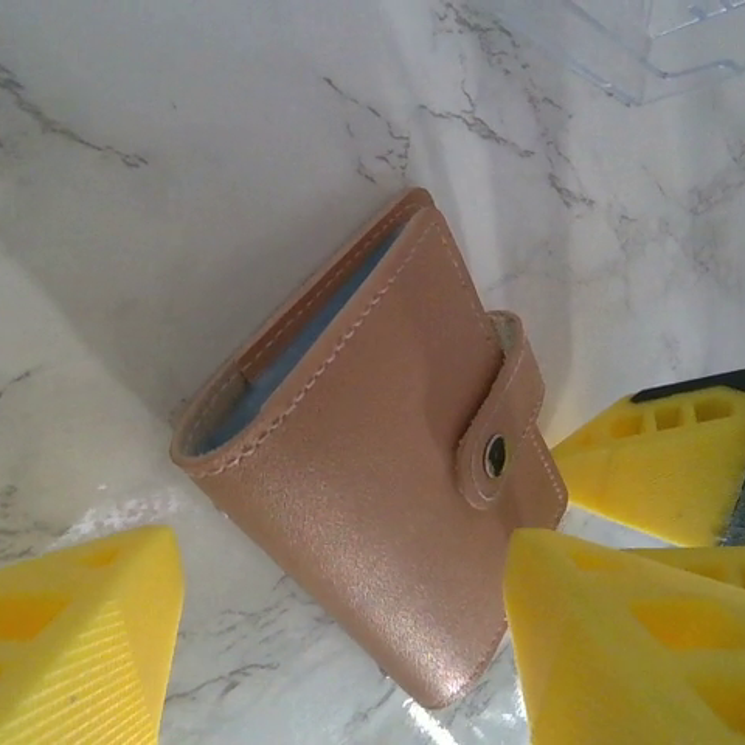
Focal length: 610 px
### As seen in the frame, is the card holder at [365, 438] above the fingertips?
yes

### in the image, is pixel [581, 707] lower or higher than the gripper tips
lower

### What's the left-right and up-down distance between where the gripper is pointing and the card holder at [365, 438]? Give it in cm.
right by 0.4 centimetres and up by 0.6 centimetres

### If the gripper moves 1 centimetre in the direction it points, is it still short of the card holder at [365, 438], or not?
yes

